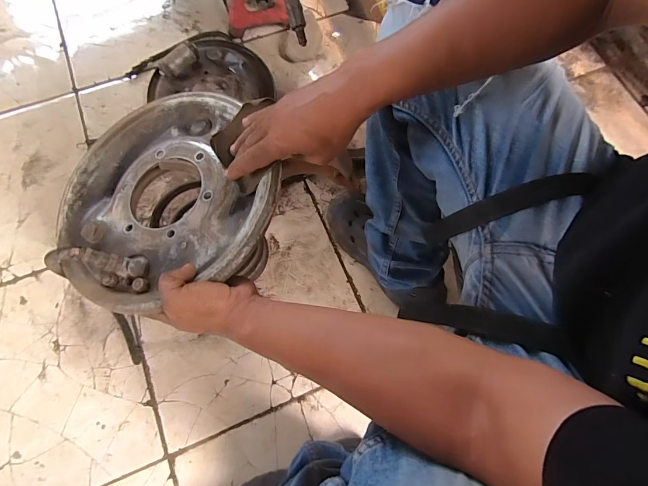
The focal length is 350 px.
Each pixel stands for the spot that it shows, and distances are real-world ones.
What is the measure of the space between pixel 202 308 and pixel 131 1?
953 mm

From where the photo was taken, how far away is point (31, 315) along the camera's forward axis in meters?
0.646

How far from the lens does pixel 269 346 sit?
311 mm

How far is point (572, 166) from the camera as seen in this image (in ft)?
1.174

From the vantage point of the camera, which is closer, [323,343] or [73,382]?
[323,343]

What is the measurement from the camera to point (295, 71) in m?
0.847

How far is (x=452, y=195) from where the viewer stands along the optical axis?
0.408 m

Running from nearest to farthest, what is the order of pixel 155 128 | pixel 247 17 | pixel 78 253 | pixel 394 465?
pixel 394 465
pixel 78 253
pixel 155 128
pixel 247 17

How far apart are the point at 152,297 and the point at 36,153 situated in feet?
2.133

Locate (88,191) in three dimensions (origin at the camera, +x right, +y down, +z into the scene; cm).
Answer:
(-29.5, -6.5, 43.8)

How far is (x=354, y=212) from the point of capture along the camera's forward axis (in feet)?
2.240

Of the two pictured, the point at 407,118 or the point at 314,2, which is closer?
the point at 407,118

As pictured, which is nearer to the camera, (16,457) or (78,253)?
(78,253)

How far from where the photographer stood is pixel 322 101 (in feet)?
1.042

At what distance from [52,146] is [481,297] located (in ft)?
2.918

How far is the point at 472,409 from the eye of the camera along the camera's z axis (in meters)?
0.235

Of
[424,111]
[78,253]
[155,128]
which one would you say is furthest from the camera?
[155,128]

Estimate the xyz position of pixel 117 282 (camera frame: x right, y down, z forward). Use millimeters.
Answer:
(-220, 42, 374)

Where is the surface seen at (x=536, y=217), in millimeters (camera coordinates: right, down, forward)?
(212, -26, 350)

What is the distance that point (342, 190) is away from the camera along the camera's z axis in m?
0.746

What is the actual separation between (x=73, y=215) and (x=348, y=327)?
35.5cm

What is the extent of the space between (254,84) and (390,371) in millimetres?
702

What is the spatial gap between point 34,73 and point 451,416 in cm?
107.5
